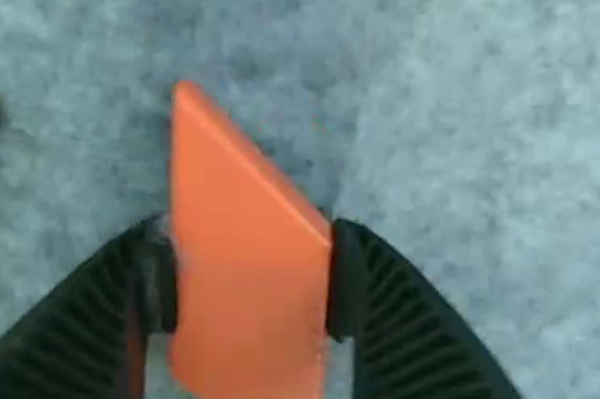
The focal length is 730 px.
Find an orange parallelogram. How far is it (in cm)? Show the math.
Pixel: (248, 346)
Opposite edges: (180, 284), (329, 285)
Size in pixels = sqrt((329 - 180)^2 + (285 - 284)^2) = 149 px
Physical size ≈ 2.5 cm
Depth = focal length * physical size / size in pixels = 730 * 2.5 / 149 = 12.2 cm
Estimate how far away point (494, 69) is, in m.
0.11
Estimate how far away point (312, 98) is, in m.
0.11
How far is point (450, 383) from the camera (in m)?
0.09
